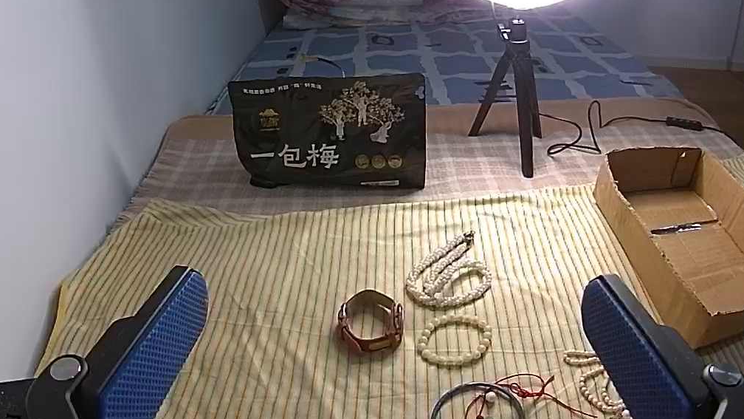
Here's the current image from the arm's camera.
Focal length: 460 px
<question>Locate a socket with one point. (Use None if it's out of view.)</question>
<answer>None</answer>
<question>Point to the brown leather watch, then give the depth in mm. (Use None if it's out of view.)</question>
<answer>(370, 329), 377 millimeters</answer>
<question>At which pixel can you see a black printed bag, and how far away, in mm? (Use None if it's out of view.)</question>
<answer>(330, 139), 542 millimeters</answer>
